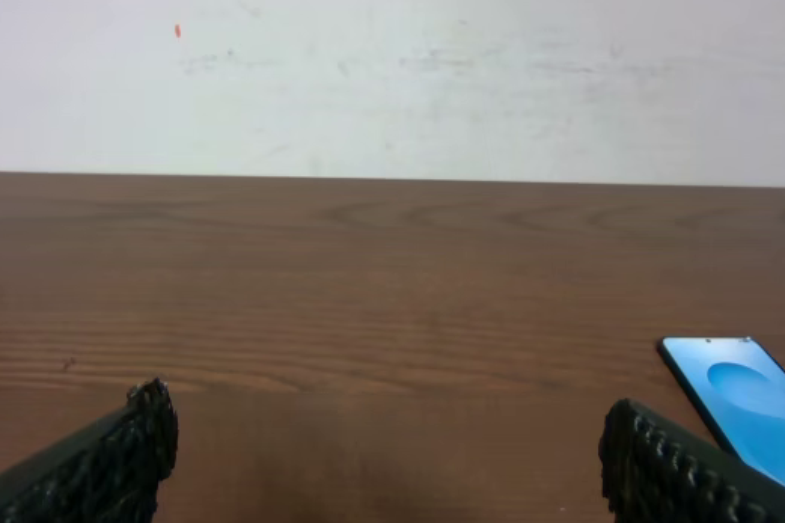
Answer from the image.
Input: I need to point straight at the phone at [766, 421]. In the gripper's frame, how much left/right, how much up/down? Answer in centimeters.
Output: Move the gripper 23.2 centimeters right and 15.0 centimeters down.
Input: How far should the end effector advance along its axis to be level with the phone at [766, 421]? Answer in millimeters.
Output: Still 152 millimeters.
